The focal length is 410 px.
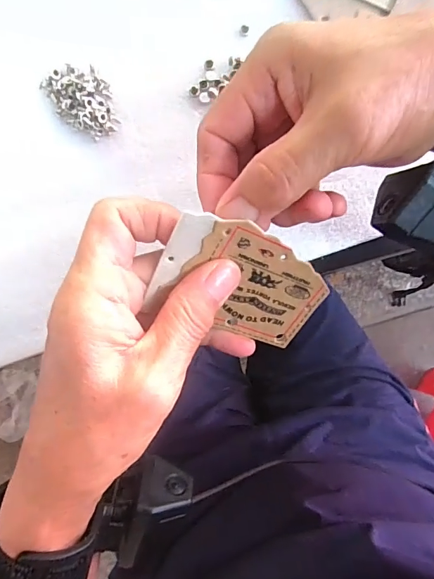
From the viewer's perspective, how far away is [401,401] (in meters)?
0.457

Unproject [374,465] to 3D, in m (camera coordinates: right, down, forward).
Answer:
(0.154, 0.173, 0.391)

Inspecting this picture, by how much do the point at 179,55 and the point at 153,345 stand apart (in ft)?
0.676

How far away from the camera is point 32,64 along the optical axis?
0.261 metres

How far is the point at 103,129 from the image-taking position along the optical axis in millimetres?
261

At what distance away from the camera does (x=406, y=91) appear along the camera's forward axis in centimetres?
15.3

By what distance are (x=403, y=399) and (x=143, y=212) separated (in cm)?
41.0

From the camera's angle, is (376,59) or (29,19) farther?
(29,19)

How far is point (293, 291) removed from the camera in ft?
0.652

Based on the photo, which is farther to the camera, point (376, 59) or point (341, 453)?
point (341, 453)

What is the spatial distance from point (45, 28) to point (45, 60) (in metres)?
0.021

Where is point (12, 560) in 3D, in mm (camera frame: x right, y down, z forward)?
(-89, 118, 170)

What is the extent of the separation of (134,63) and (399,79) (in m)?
0.183

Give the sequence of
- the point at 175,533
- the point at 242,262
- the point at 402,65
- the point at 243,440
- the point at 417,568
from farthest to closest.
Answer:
the point at 243,440 > the point at 175,533 > the point at 417,568 > the point at 242,262 > the point at 402,65

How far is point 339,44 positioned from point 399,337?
975 mm

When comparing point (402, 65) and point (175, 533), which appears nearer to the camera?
point (402, 65)

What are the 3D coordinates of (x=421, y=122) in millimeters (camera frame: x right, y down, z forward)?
(77, -63, 160)

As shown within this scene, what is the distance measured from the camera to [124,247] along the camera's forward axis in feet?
0.544

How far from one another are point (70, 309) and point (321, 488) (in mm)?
277

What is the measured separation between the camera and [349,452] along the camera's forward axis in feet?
1.313

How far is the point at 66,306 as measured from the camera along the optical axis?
15.4cm

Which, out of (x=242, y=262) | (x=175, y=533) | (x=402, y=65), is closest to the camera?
(x=402, y=65)

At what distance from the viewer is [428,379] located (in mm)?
953
